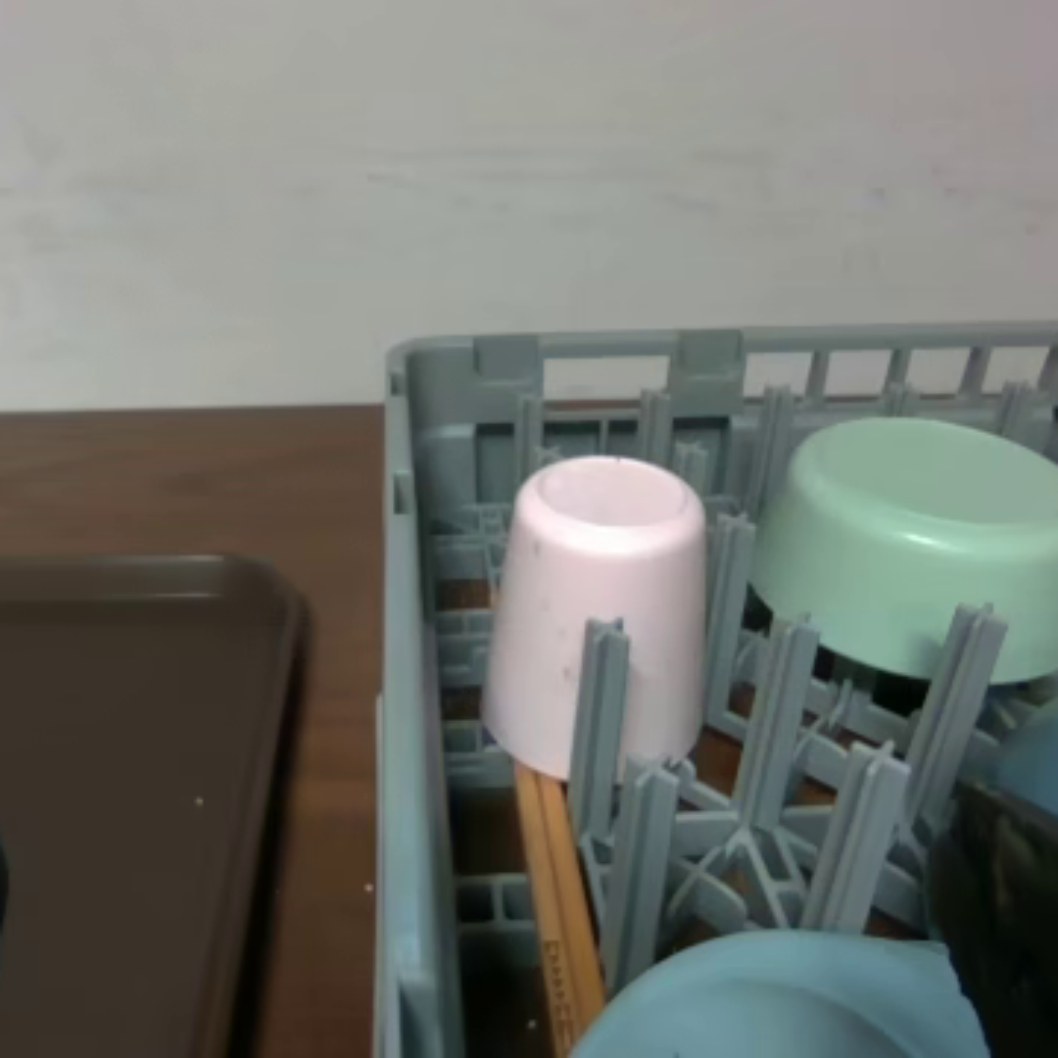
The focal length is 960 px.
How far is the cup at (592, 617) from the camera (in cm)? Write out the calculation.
Real size ≈ 6.2 cm
Endpoints: (494, 614), (703, 621)
Apparent size = √((703 − 494)² + (621 − 614)²) = 209 px
Depth = focal length × real size / apparent size = 960 × 6.2 / 209 = 28.5 cm
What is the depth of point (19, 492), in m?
0.518
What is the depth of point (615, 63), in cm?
52.2
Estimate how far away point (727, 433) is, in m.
0.452
